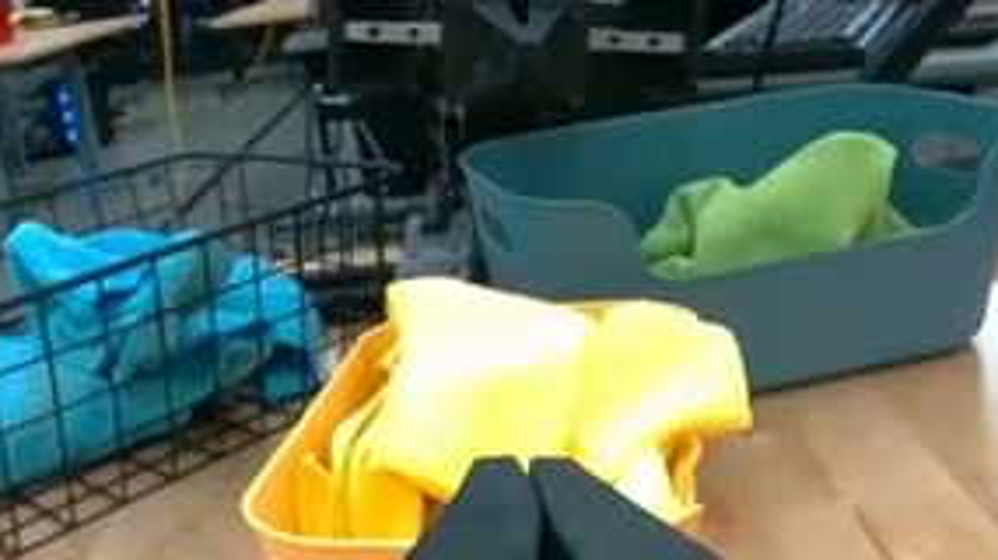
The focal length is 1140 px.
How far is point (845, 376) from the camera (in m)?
0.586
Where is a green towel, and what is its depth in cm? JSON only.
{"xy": [810, 211], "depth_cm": 55.6}
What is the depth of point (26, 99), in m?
4.886
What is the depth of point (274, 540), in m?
0.348
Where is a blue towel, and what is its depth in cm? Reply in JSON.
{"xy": [173, 323], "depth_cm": 55.7}
